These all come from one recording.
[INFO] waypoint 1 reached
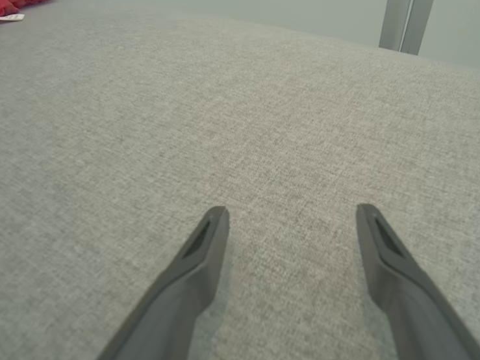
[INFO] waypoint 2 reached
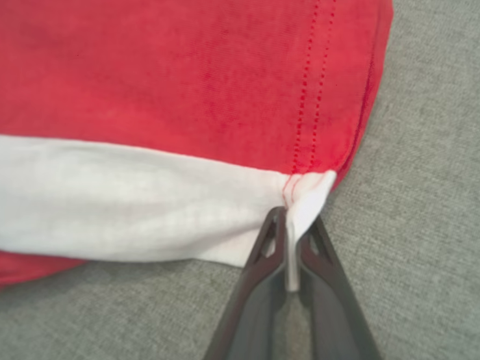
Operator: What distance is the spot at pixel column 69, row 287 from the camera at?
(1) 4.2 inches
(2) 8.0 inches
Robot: (1) 4.2 inches
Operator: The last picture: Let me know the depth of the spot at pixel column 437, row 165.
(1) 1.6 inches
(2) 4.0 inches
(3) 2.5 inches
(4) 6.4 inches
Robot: (2) 4.0 inches
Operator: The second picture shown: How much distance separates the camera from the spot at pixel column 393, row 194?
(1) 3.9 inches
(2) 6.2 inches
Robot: (1) 3.9 inches
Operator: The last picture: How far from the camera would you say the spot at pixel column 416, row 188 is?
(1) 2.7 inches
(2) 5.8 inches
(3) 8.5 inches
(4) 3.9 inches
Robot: (4) 3.9 inches
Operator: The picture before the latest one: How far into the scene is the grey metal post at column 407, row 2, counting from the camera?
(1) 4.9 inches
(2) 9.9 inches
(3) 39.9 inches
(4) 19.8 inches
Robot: (4) 19.8 inches
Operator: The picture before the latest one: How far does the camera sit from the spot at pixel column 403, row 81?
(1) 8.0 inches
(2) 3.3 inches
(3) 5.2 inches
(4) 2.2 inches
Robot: (1) 8.0 inches
